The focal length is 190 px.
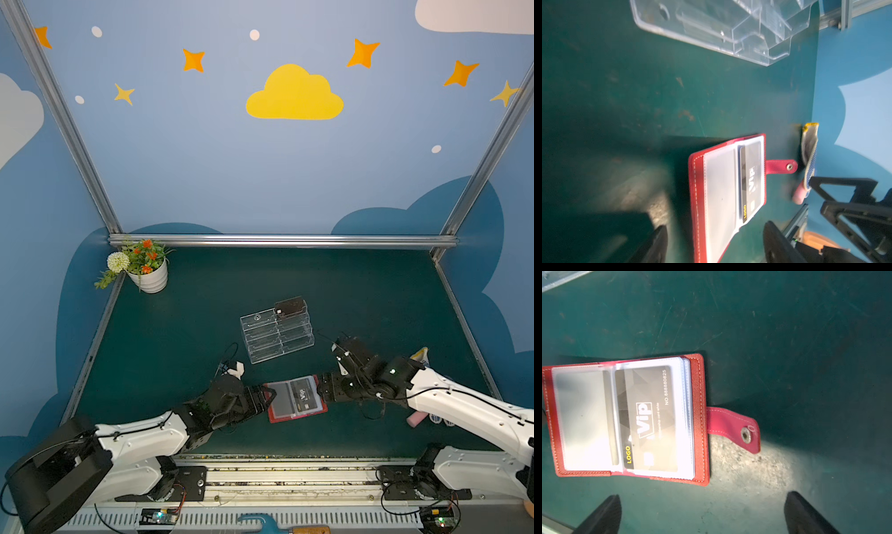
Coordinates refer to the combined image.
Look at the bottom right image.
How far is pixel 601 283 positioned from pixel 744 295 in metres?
0.132

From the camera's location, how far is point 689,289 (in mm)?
154

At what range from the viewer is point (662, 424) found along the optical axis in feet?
0.536

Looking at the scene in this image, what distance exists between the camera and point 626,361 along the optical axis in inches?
6.47

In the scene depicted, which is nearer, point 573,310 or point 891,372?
point 891,372

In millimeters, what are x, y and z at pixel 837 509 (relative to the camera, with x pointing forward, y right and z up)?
(156, 89, -75)

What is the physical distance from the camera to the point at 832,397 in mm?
148

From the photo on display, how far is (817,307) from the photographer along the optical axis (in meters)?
0.143

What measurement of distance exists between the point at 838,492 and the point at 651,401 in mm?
160

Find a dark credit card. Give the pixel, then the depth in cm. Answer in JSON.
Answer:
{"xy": [646, 415], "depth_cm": 16.5}

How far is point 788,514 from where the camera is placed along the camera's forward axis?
0.324ft

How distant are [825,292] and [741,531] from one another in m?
0.185

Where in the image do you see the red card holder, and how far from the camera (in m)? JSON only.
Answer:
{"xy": [699, 421], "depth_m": 0.159}

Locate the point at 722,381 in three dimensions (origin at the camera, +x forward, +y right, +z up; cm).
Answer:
(15.8, 0.3, 1.6)

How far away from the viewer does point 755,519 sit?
0.547 feet

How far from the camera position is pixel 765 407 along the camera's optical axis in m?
0.155

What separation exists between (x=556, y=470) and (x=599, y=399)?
10.0 centimetres

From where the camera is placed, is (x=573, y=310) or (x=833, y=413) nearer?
(x=833, y=413)
